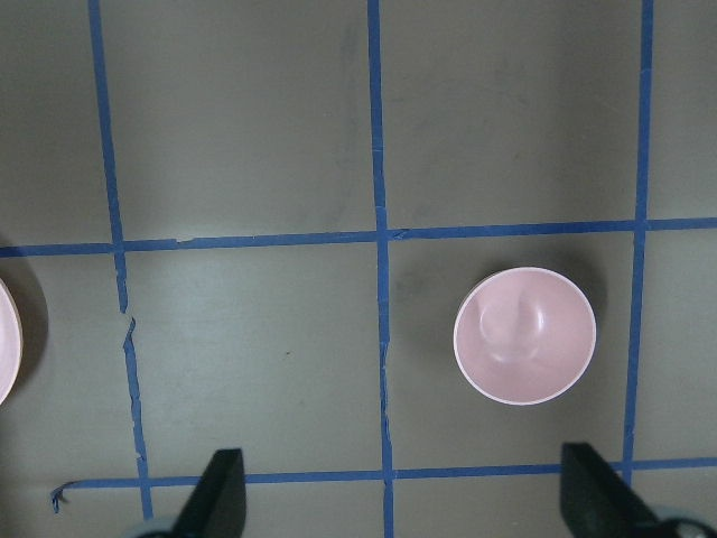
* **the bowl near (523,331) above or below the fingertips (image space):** above
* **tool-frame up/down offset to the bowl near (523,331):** down by 3.2 cm
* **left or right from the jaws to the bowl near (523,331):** right
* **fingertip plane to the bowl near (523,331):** 32.2 cm
